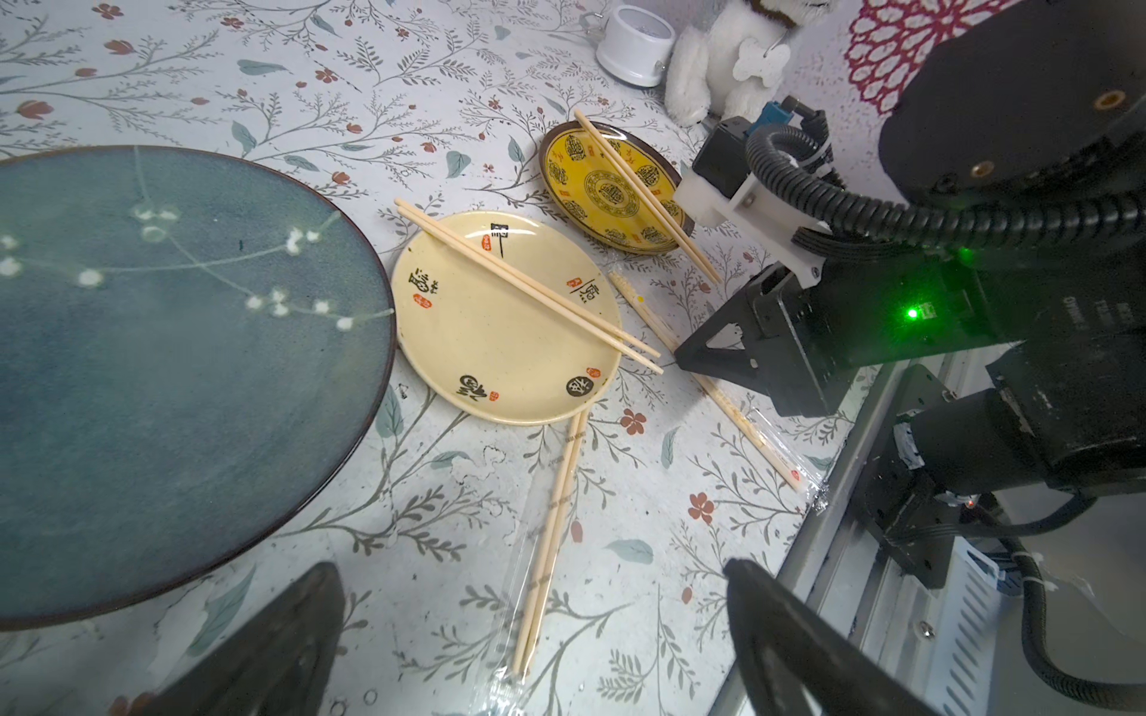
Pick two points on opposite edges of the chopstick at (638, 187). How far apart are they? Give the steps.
Real span ~ 19.5 cm
Edges: (574, 110), (718, 283)
Apparent span = sqrt((718 - 574)**2 + (283 - 110)**2) = 225 px
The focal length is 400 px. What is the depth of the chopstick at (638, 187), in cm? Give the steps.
Depth = focal length * real span / apparent span = 400 * 19.5 / 225 = 34.7 cm
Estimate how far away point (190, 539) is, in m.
0.15
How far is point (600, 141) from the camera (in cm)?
35.8
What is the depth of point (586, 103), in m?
0.43
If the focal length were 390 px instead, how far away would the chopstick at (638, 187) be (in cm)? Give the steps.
Depth = focal length * real span / apparent span = 390 * 19.5 / 225 = 33.8 cm
